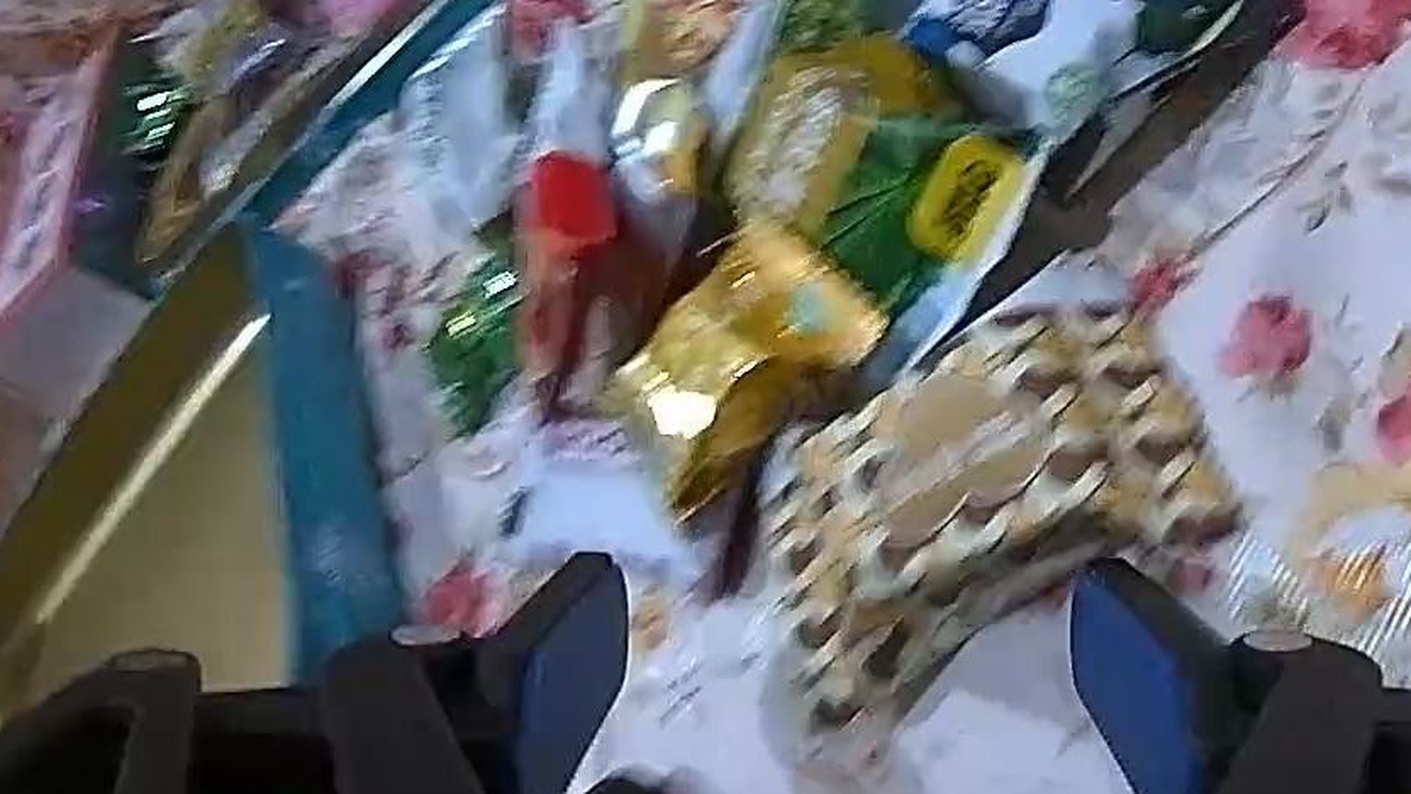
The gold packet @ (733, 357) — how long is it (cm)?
about 4.3 cm
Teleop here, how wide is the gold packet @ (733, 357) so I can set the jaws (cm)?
about 2.6 cm
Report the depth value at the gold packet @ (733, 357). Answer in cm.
about 19.8 cm
